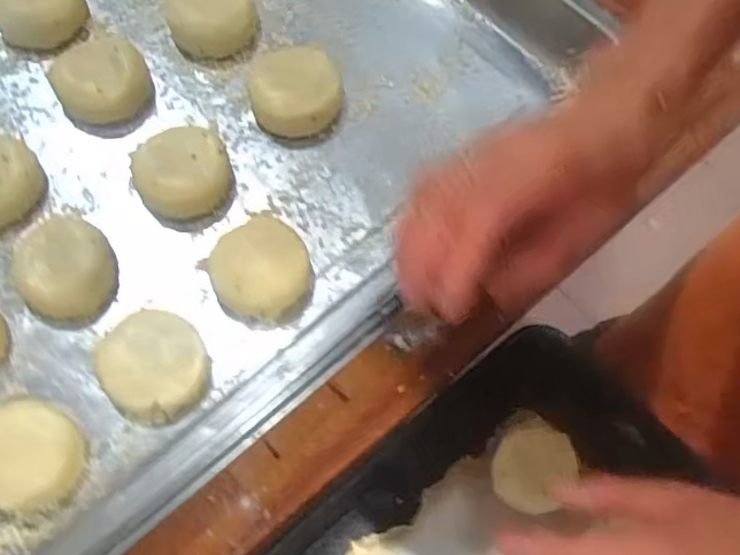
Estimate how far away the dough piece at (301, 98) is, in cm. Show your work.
Opposite edges: (248, 92), (344, 92)
True span ≈ 6.3 cm
Span in pixels = 344 − 248 = 96 px
Focal length ≈ 660 px
Distance = focal length × true span / span in pixels = 660 × 6.3 / 96 = 43.3 cm
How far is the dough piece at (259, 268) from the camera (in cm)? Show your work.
Opposite edges: (263, 212), (263, 324)
True span ≈ 6.6 cm
Span in pixels = 324 − 212 = 112 px
Distance = focal length × true span / span in pixels = 660 × 6.6 / 112 = 38.9 cm
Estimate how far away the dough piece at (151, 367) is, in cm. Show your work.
Opposite edges: (120, 321), (187, 410)
True span ≈ 6.3 cm
Span in pixels = √((187 − 120)² + (410 − 321)²) = 111 px
Distance = focal length × true span / span in pixels = 660 × 6.3 / 111 = 37.5 cm
